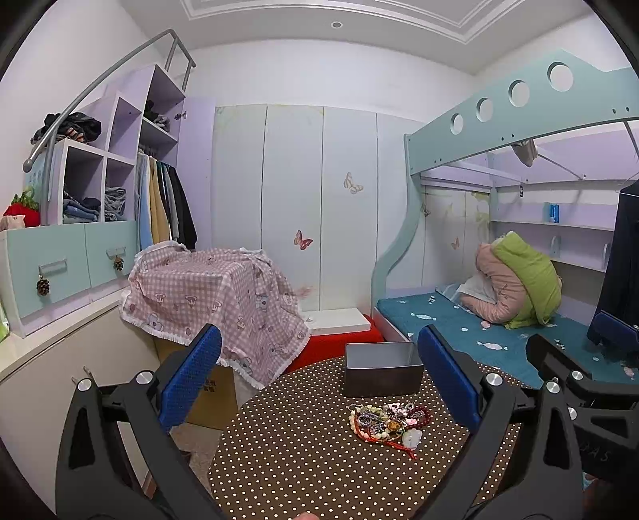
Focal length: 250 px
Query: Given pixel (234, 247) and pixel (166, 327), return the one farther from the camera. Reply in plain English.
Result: Pixel (234, 247) is more distant.
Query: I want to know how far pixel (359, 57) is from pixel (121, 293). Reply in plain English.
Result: Around 2.24 meters.
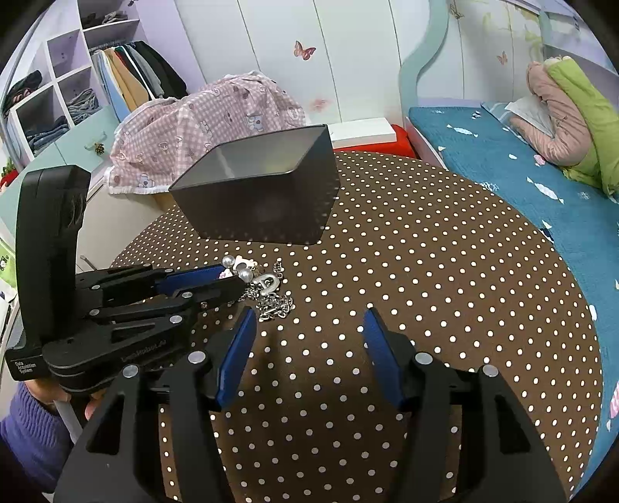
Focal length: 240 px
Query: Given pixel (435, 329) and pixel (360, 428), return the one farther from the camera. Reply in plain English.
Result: Pixel (435, 329) is more distant.
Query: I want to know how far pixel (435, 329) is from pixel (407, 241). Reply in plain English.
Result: Around 0.07 meters.
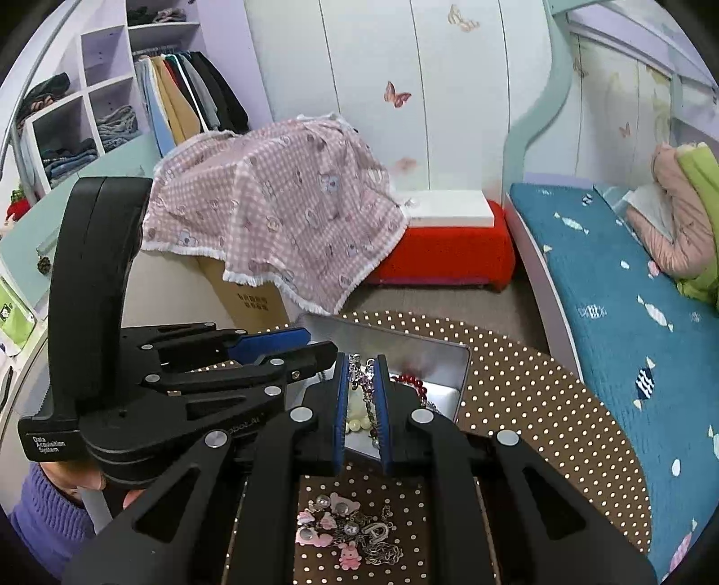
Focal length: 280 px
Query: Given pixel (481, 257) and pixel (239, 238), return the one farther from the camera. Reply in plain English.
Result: Pixel (481, 257) is more distant.
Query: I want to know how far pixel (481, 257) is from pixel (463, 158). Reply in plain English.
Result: Around 0.50 meters.
